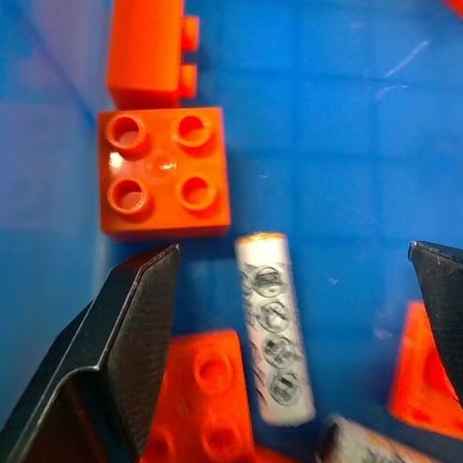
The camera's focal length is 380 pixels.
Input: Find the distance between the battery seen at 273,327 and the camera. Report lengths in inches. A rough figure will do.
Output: 4 in
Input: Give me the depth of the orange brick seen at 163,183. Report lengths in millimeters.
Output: 94 mm
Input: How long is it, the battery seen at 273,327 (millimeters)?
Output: 50 mm
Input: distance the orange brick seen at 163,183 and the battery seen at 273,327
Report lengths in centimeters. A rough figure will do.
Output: 5 cm
